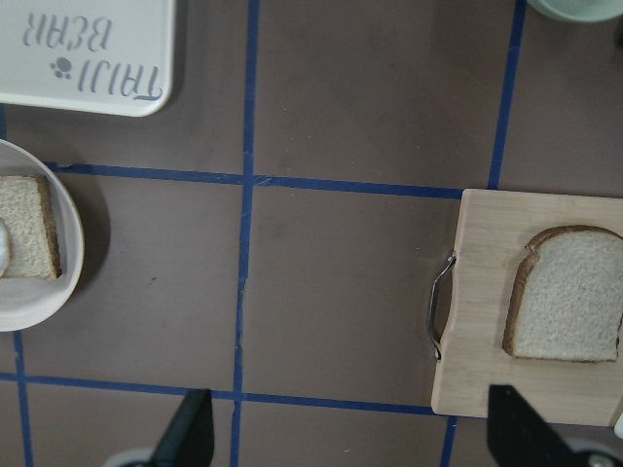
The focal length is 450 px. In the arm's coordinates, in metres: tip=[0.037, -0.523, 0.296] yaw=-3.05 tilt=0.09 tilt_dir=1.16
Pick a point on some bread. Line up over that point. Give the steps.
Bread: at (566, 310)
Where the gripper would land: (339, 241)
Error right in the picture ≈ 0.219 m
Error up in the picture ≈ -0.067 m
Picture right, in the arm's axes = (cos(yaw), sin(yaw)) = (cos(-3.05), sin(-3.05)) = (-0.996, -0.091)
Picture up, in the arm's axes = (-sin(yaw), cos(yaw)) = (0.091, -0.996)
Move = error right × picture right + error up × picture up = 0.219 × (-0.996, -0.091) + (-0.067) × (0.091, -0.996) = (-0.224, 0.047) m
New position = tip + move = (0.037, -0.523) + (-0.224, 0.047) = (-0.187, -0.476) m
Length of the move = √((-0.224)² + 0.047²) = 0.229 m
Lined up before moving (within 0.02 m)? 0.229 ≥ 0.02, so no
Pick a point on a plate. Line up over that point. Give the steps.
Plate: at (29, 301)
Where the gripper would land: (339, 241)
Error right in the picture ≈ -0.326 m
Error up in the picture ≈ -0.060 m
Picture right, in the arm's axes = (cos(yaw), sin(yaw)) = (cos(-3.05), sin(-3.05)) = (-0.996, -0.091)
Picture up, in the arm's axes = (-sin(yaw), cos(yaw)) = (0.091, -0.996)
Move = error right × picture right + error up × picture up = -0.326 × (-0.996, -0.091) + (-0.060) × (0.091, -0.996) = (0.319, 0.089) m
New position = tip + move = (0.037, -0.523) + (0.319, 0.089) = (0.356, -0.434) m
Length of the move = √(0.319² + 0.089²) = 0.331 m
Lined up before moving (within 0.02 m)? 0.331 ≥ 0.02, so no
